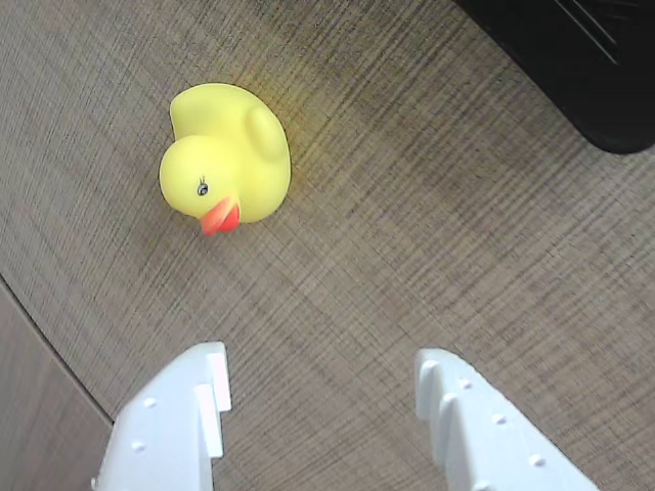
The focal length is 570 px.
Find the duck. Give the pixel, then the depth in centimetres. Write N/A for anything that's not in the picture.
=> <225, 157>, 13 cm
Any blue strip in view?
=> no
